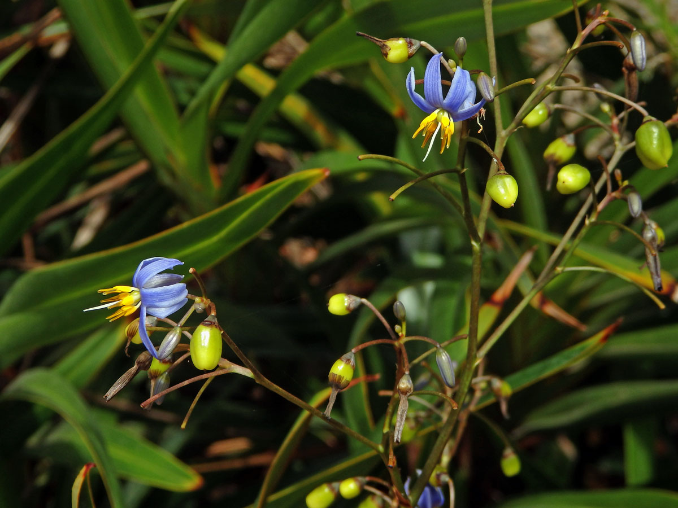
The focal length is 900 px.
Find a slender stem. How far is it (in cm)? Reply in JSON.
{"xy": [296, 399], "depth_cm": 16.2}
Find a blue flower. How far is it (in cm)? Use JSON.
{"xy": [440, 104], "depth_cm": 15.5}
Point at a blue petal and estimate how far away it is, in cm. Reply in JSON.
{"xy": [433, 82], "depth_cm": 15.2}
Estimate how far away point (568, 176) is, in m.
0.167
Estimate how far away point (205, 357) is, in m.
0.148
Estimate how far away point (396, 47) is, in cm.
16.0
